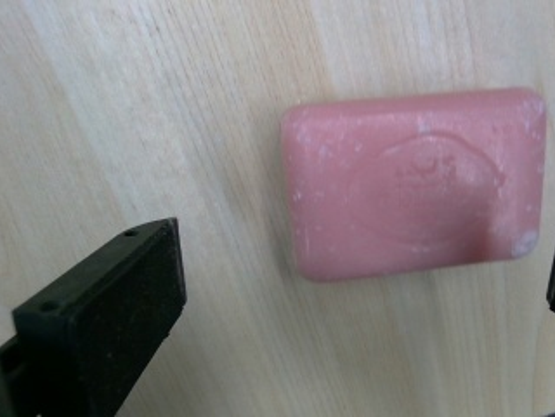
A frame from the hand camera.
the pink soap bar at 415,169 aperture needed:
0.049 m.
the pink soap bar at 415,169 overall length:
0.073 m.
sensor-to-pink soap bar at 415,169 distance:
0.104 m.
